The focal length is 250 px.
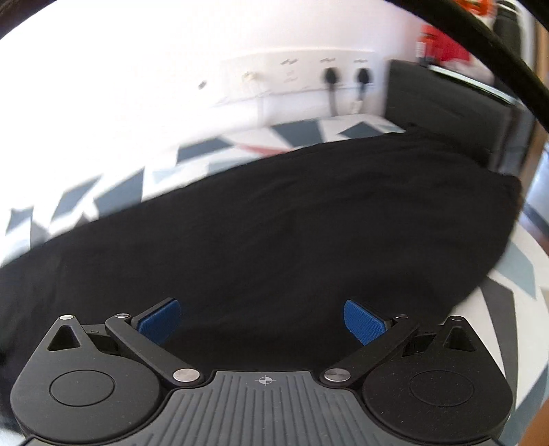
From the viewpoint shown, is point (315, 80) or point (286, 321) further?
point (315, 80)

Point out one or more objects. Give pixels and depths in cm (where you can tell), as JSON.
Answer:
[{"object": "black cable", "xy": [480, 45]}, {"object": "dark cabinet", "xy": [446, 103], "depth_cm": 31.5}]

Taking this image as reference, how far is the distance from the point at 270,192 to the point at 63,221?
1.105 feet

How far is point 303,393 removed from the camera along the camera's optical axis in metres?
0.050

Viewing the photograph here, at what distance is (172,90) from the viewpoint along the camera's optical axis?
388 mm

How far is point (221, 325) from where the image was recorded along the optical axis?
18.1 centimetres

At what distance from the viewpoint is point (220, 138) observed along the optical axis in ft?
1.478

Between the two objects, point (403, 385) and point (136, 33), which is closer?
point (403, 385)

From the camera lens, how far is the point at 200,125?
0.450 m

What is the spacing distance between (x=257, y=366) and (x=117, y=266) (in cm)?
16.5

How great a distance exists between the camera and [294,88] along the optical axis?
0.442 metres

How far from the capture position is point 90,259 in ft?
0.745

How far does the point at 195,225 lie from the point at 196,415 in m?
0.226

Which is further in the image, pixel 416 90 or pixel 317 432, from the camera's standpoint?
pixel 416 90

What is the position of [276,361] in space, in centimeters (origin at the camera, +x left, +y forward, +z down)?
(-0.8, 16.0, 8.7)

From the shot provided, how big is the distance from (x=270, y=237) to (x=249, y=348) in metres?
0.105

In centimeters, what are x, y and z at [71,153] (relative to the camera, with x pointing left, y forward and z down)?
(38.8, 38.6, -16.4)

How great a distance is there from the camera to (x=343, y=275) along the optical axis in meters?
0.199
